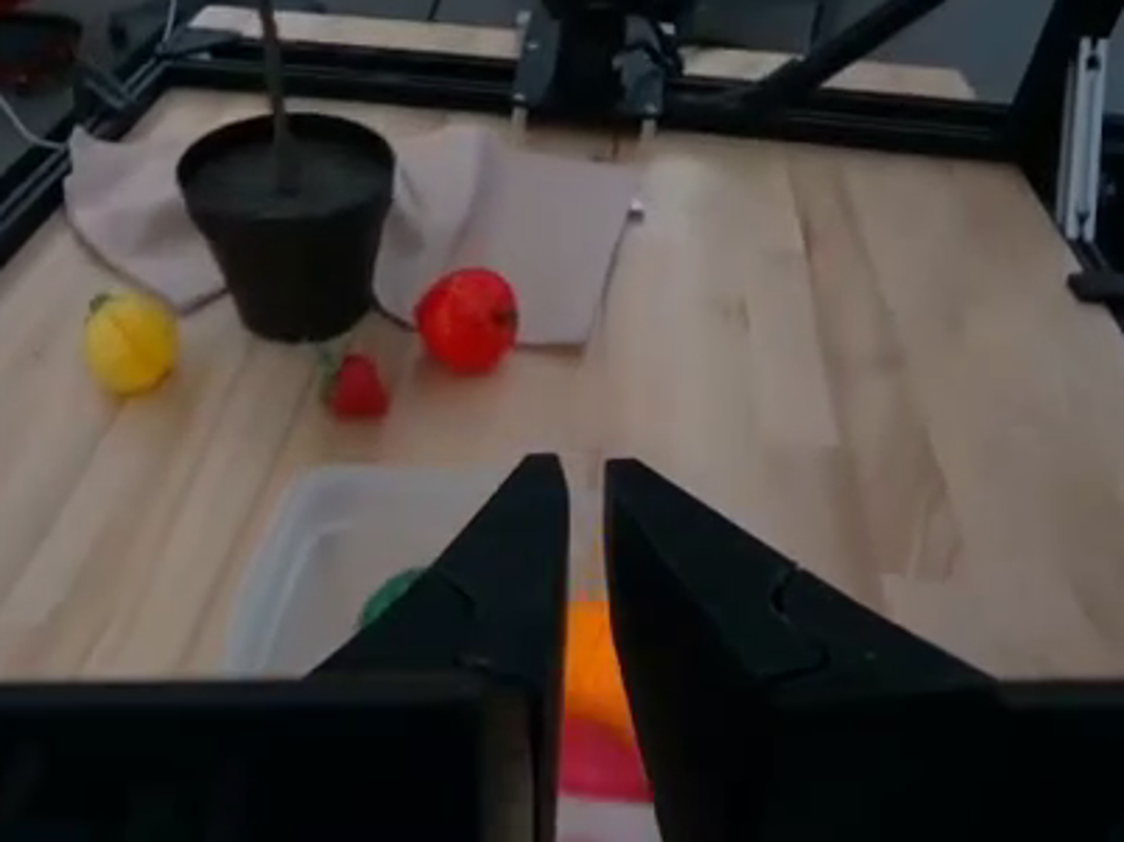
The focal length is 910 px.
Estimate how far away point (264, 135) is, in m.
0.539
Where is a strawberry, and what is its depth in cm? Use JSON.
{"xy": [359, 401], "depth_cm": 48.6}
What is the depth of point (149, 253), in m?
0.588
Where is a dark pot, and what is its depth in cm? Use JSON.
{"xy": [294, 241], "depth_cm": 47.4}
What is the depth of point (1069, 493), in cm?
47.6
